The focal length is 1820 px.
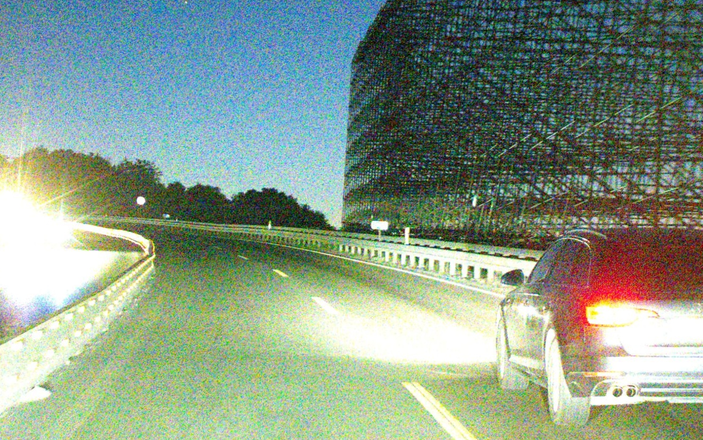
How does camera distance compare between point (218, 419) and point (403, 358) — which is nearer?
point (218, 419)

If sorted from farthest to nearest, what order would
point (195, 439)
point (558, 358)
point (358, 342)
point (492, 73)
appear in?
point (492, 73), point (358, 342), point (558, 358), point (195, 439)

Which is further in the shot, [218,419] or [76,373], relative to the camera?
[76,373]

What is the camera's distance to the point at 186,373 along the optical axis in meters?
17.6

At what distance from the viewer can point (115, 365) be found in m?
18.3

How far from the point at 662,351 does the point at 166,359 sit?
8.70 m

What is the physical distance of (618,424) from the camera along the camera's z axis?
12.0 meters

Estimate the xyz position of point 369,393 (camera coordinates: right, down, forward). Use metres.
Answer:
(0.15, 1.49, 15.71)

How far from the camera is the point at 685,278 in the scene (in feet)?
38.1

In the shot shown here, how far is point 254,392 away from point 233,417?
192 centimetres

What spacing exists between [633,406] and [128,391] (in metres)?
5.53

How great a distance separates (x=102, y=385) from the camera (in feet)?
53.2

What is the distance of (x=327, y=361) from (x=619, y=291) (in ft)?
25.9

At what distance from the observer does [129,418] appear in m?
13.6

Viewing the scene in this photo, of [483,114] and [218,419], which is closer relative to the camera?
[218,419]

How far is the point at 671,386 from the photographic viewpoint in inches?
448

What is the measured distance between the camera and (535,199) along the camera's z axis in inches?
2490

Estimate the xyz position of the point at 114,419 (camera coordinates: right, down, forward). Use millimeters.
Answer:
(-1780, 1484, 13635)

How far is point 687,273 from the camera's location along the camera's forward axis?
1175 cm

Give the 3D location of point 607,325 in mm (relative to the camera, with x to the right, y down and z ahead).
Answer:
(1640, 673, 11716)

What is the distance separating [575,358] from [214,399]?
3.52 m

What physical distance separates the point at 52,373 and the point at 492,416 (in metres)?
4.26

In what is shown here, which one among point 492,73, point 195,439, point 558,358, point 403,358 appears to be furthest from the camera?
point 492,73
